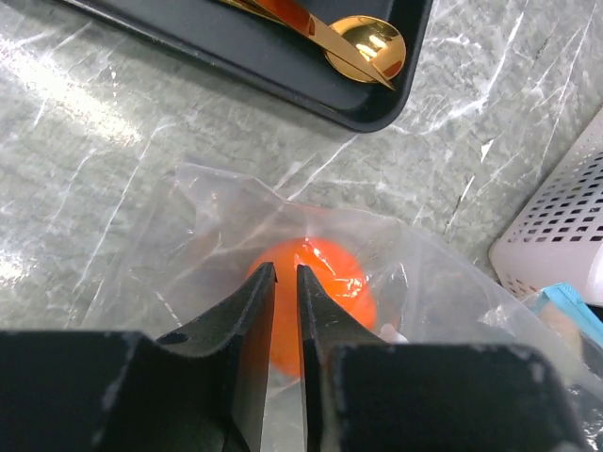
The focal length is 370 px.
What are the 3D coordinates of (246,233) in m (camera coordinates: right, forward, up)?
(-0.033, 0.224, -0.003)

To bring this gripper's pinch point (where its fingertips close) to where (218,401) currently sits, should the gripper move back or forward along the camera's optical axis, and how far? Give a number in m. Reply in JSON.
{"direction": "back", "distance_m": 0.093}

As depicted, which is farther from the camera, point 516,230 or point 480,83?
point 516,230

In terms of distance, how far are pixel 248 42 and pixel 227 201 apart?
9.1 cm

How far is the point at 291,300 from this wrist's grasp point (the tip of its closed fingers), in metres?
0.03

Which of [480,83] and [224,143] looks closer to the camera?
[224,143]

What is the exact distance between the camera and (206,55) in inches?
6.93

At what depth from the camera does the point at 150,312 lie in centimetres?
20.3

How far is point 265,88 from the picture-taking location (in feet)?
0.64

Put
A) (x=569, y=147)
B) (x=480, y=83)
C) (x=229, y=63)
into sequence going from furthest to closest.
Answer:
(x=569, y=147), (x=480, y=83), (x=229, y=63)

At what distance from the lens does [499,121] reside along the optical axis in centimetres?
32.7

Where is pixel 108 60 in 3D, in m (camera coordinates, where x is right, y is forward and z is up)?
(-0.093, 0.178, 0.082)

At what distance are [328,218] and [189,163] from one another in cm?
9.8

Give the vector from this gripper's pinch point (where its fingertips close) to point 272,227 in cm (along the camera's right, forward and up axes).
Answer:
(-1.1, 8.3, 1.8)

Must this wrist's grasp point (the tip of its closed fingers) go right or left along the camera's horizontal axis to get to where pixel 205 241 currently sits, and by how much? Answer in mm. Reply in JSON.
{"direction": "left", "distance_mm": 48}

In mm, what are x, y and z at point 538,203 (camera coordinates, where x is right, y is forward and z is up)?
(219, 336, 23)

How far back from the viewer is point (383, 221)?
0.28 meters

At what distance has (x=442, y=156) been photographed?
0.30 meters

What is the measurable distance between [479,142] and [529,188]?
0.303ft

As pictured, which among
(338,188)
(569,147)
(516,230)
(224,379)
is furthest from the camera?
(569,147)

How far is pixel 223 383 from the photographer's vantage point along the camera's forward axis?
58 mm

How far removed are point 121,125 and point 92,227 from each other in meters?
0.05

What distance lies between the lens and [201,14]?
0.637 feet

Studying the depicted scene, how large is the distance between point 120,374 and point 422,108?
0.953ft

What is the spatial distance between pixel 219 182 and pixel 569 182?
31.2 centimetres

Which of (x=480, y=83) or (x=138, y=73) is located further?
(x=480, y=83)

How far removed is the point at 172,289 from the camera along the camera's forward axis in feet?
0.68
